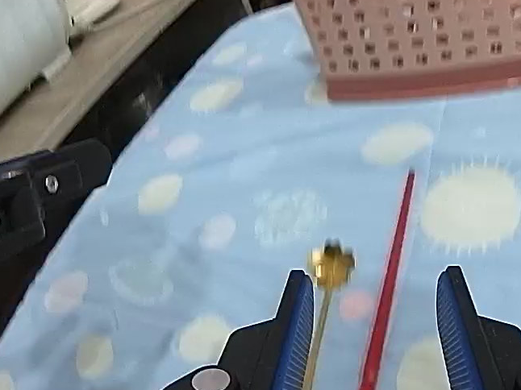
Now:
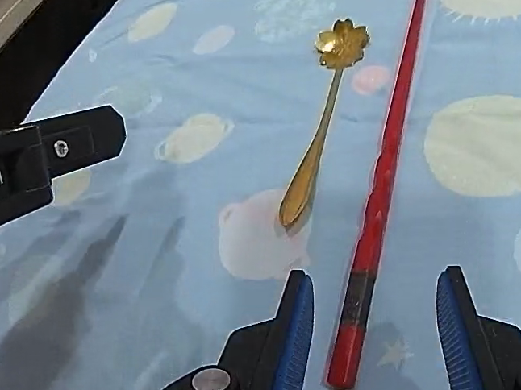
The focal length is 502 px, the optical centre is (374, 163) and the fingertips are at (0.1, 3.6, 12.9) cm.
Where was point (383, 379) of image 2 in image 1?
out of view
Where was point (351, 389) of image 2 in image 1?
out of view
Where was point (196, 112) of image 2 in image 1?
[204, 311]
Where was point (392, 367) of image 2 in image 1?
out of view
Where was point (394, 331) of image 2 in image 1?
out of view
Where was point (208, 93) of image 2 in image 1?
[214, 293]
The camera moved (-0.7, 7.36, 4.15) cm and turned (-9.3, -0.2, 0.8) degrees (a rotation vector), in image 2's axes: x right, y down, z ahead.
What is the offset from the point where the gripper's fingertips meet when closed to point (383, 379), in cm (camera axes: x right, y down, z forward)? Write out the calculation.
Same point in image 1: out of view, so can't triangulate
Depth ≈ 14.4 cm
Right of the camera ≈ 0.3 cm
Down from the camera ≈ 6.7 cm
Offset = (right, down, depth) - fingertips = (0.3, 6.7, 14.4) - (0.1, 3.6, 12.9) = (0.2, 3.1, 1.5) cm
Between the fingers? no
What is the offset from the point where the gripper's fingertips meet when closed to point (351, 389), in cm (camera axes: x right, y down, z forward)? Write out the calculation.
Same point in image 1: out of view, so can't triangulate
Depth ≈ 14.4 cm
Right of the camera ≈ -0.7 cm
Down from the camera ≈ 7.0 cm
Offset = (right, down, depth) - fingertips = (-0.7, 7.0, 14.4) - (0.1, 3.6, 12.9) = (-0.8, 3.4, 1.5) cm
Between the fingers? no
